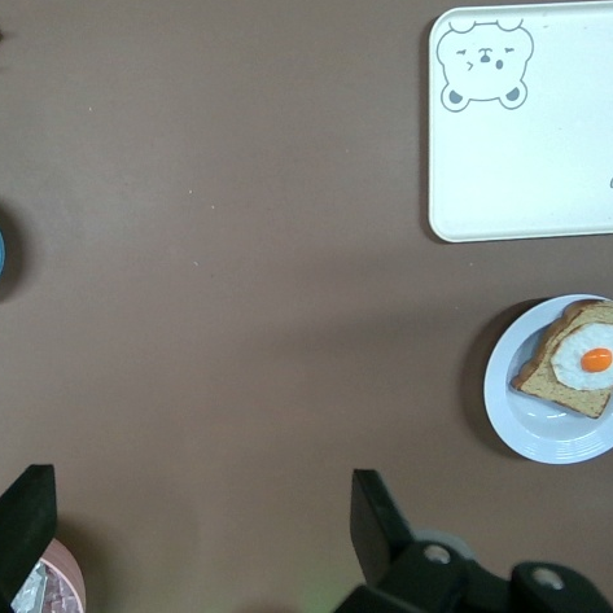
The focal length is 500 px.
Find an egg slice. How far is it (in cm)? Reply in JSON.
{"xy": [592, 357], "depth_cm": 59.7}
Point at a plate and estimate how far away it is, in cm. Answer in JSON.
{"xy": [541, 430], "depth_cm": 64.3}
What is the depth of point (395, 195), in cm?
61.1
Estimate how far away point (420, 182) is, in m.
0.610
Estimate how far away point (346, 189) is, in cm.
60.8
